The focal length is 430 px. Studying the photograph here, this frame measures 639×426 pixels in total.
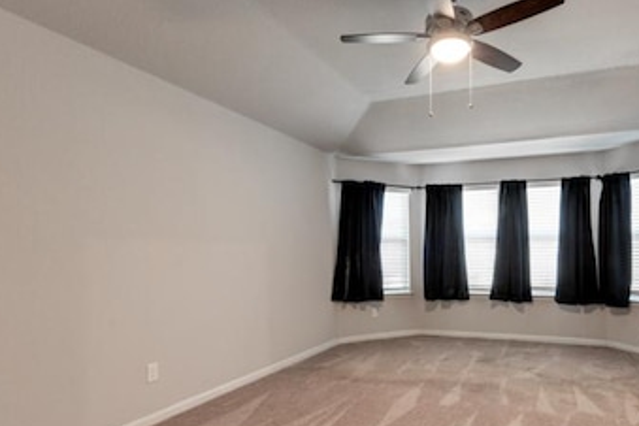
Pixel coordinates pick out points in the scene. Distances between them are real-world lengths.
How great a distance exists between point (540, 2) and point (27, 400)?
3379 millimetres

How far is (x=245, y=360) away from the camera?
408 centimetres

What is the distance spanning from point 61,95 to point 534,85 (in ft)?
11.5

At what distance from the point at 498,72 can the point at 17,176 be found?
3401mm

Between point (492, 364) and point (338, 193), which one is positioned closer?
point (492, 364)

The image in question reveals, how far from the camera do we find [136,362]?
10.6 feet

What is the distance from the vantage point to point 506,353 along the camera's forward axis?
14.9ft

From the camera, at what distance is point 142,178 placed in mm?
3396

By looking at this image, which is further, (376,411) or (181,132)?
(181,132)

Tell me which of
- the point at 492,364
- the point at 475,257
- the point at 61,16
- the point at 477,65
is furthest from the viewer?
the point at 475,257

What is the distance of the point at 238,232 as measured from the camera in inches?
164

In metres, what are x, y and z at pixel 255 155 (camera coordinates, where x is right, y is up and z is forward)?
(-0.54, 0.52, 4.42)

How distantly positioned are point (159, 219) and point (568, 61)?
11.1ft

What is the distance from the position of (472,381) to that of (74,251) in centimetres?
321

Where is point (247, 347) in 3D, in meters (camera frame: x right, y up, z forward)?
(-0.60, -1.28, 4.12)

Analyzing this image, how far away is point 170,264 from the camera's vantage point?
3.53m

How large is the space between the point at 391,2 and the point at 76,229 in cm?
236

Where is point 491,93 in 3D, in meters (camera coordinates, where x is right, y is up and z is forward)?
(1.66, 1.12, 3.90)

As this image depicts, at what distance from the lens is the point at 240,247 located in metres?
4.16

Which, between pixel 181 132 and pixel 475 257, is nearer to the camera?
pixel 181 132

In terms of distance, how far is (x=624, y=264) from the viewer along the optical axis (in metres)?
4.32

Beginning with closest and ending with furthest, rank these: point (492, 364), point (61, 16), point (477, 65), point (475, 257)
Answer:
point (61, 16), point (477, 65), point (492, 364), point (475, 257)

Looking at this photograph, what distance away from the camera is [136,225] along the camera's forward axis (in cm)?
332
